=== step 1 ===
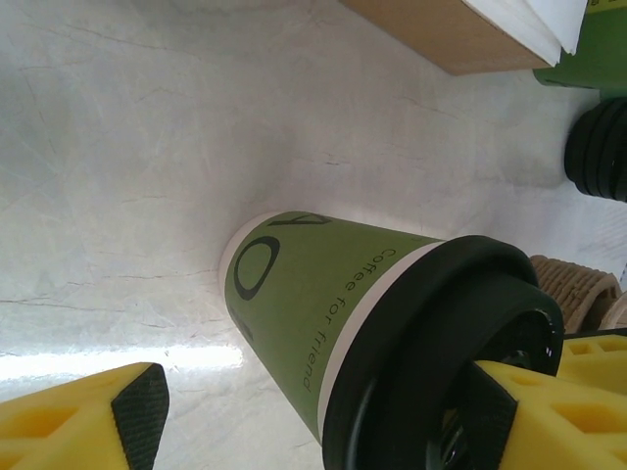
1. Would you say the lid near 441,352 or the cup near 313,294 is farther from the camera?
The cup.
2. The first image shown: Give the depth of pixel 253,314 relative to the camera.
0.139 meters.
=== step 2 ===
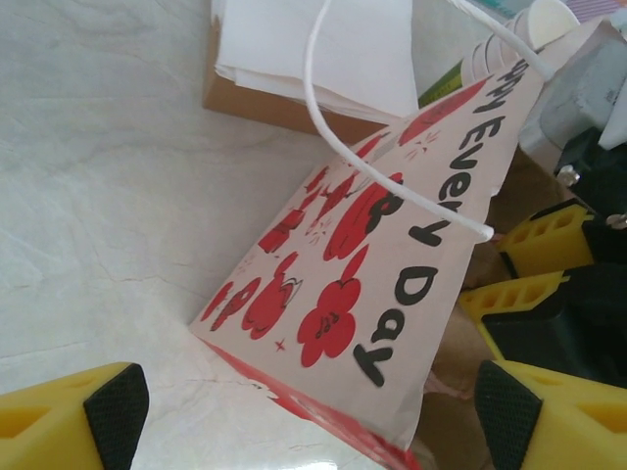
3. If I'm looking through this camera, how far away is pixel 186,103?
0.361 meters.
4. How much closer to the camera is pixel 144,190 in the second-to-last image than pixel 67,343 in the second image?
0.138 meters.
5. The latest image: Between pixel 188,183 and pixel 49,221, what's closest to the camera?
Pixel 49,221.
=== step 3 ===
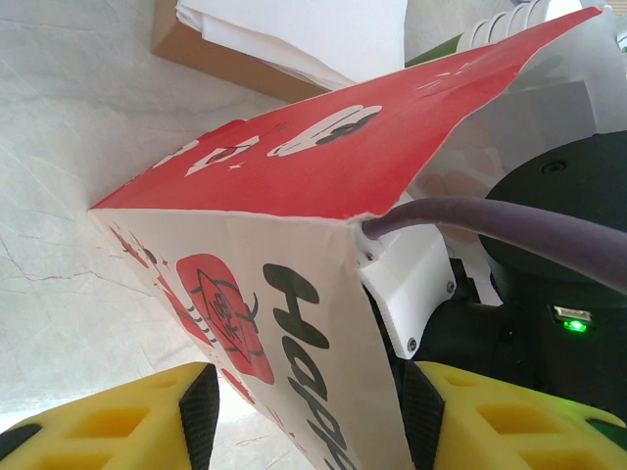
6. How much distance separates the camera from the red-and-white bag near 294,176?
0.102 meters.
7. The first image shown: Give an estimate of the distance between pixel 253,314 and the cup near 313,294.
0.036 meters.
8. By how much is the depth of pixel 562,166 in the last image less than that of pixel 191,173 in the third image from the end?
0.052 meters.
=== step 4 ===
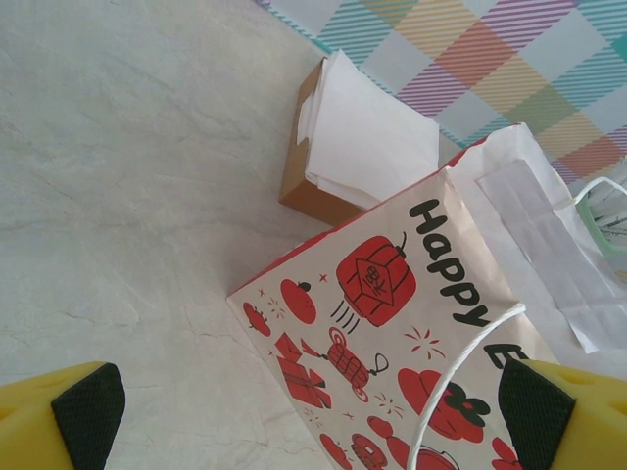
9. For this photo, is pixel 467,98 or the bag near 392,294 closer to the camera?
The bag near 392,294.
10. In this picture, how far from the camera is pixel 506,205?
0.271 meters.
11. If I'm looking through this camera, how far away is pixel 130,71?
0.408 meters.
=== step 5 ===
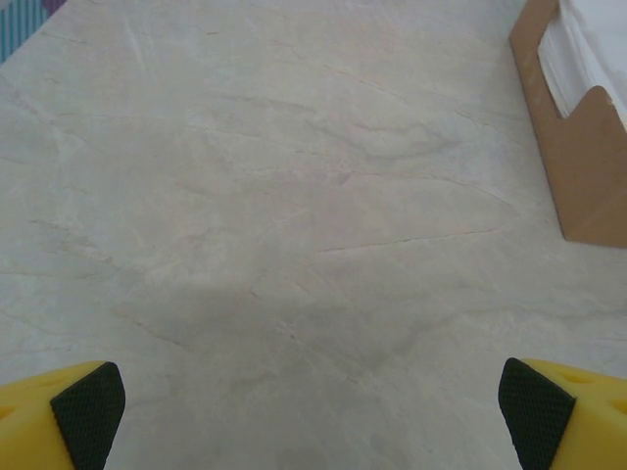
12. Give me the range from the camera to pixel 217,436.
0.153 meters.
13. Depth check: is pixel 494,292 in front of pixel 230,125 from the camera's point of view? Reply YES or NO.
YES.
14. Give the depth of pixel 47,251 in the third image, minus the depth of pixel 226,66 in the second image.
-0.071 meters.
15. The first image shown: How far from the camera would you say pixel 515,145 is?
0.302 meters.
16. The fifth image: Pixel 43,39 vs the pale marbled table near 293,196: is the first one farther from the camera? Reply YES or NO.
YES.
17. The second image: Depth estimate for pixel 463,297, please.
0.194 meters.
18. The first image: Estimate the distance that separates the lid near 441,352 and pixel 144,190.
0.124 meters.
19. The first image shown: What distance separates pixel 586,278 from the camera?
0.243 meters.
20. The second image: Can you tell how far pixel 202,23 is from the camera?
0.382 meters.
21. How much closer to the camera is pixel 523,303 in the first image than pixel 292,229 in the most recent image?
0.115 meters.
